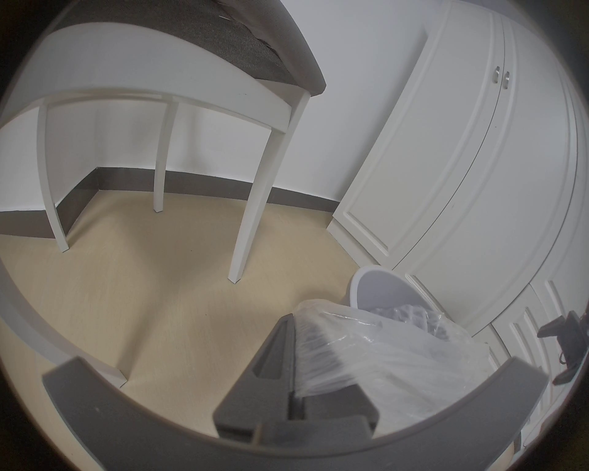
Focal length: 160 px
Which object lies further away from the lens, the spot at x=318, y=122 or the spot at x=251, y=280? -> spot at x=318, y=122
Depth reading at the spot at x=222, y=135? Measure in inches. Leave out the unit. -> 20.1
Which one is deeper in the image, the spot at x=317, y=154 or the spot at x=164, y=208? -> spot at x=317, y=154
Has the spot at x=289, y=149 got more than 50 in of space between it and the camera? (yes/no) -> no
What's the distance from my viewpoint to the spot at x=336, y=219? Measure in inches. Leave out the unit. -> 31.2
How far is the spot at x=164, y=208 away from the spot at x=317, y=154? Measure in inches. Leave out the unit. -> 29.2
